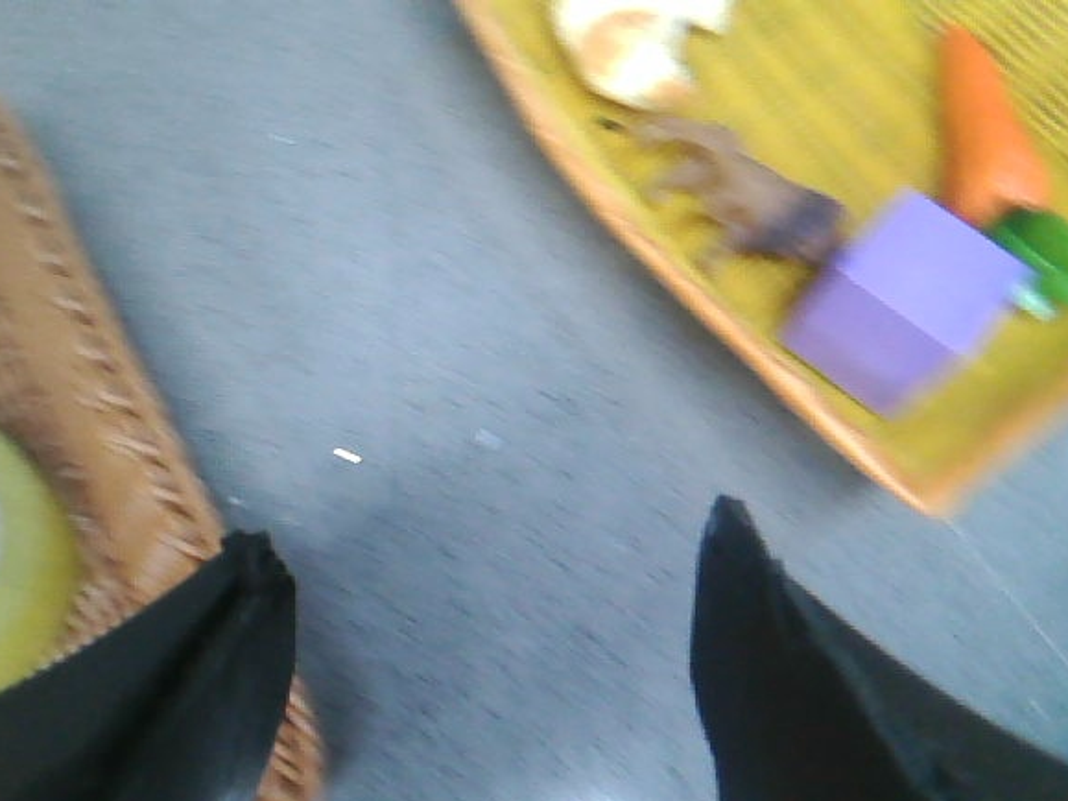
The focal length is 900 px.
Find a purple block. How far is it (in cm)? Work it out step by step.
Position in the image: (910, 299)
Opposite edges: (840, 257), (971, 355)
Apparent size = √((971 - 840)² + (355 - 257)²) = 164 px
Actual size ≈ 6.1 cm
Depth = focal length · actual size / apparent size = 900 · 6.1 / 164 = 33.5 cm
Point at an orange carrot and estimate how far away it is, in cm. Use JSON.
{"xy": [996, 174], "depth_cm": 41.7}
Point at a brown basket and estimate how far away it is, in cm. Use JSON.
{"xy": [24, 349], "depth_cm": 36.8}
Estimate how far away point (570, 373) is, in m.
0.41
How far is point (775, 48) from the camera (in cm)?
49.1
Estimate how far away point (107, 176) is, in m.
0.43
